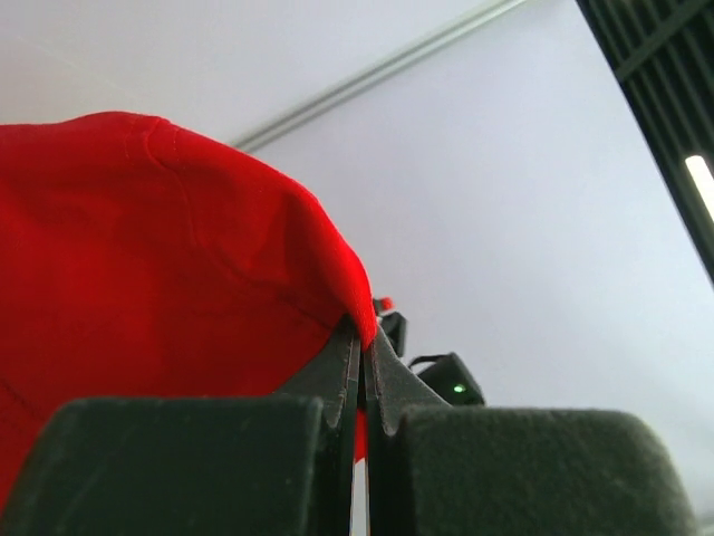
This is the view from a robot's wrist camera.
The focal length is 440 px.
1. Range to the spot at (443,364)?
48.1 cm
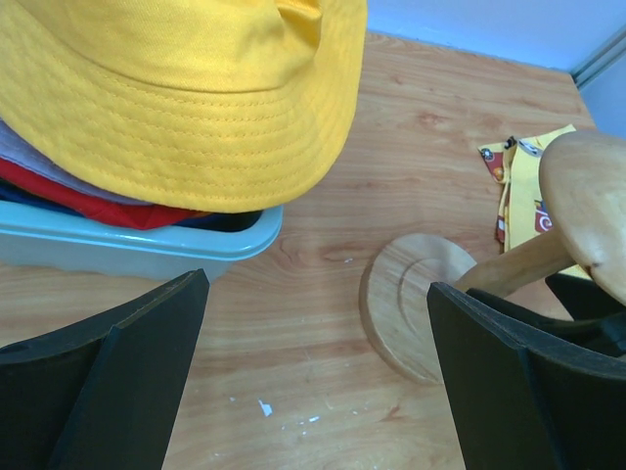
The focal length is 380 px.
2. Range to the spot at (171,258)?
24.7 cm
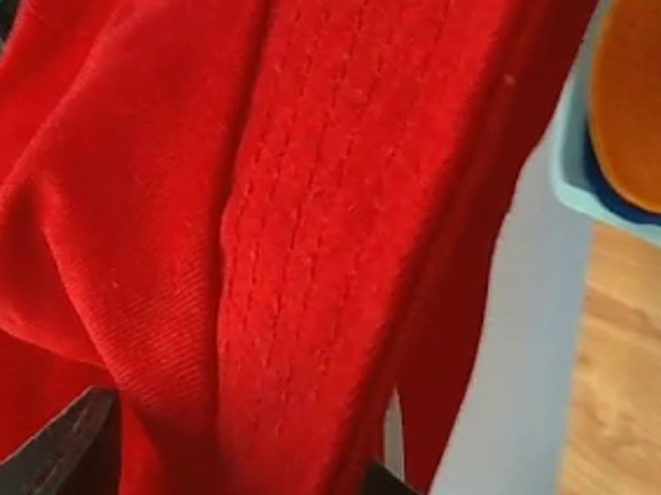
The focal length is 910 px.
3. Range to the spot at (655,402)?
69.3 cm
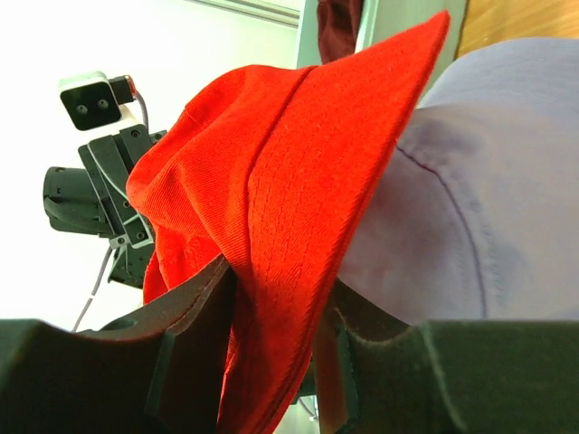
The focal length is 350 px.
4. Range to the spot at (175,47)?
81.2 cm
